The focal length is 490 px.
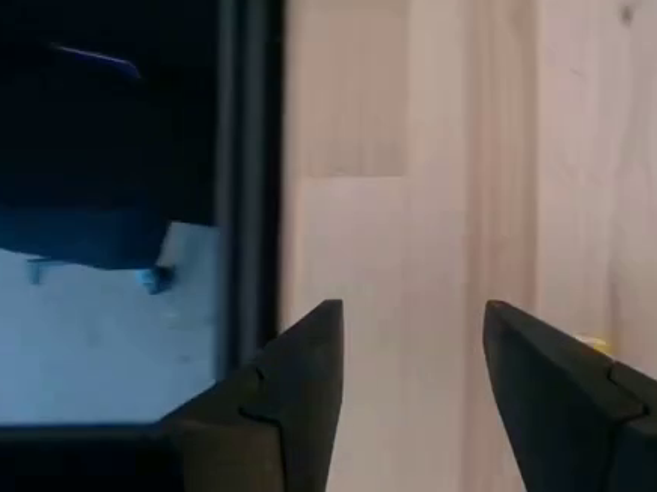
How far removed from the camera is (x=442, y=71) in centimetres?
17.4

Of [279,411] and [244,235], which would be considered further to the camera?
[244,235]

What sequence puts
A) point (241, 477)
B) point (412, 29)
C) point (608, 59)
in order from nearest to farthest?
point (241, 477), point (608, 59), point (412, 29)

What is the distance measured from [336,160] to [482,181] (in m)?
0.06

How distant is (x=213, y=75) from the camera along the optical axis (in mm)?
206

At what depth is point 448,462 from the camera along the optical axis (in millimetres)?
171

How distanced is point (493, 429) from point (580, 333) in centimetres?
4.5

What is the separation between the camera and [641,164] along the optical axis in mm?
151

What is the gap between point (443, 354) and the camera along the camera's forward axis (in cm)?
17.2

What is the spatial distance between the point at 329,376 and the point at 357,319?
9.7 centimetres

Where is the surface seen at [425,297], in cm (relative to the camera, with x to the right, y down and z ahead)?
(3.5, 1.8, 17.5)

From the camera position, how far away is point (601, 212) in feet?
0.51

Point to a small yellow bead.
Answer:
(592, 342)

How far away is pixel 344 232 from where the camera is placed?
7.30 inches

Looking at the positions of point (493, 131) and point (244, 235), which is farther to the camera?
point (244, 235)

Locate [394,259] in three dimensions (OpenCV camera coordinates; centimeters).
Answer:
(2.4, 0.5, 17.9)

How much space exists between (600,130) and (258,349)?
0.480ft

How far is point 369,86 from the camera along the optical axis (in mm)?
183
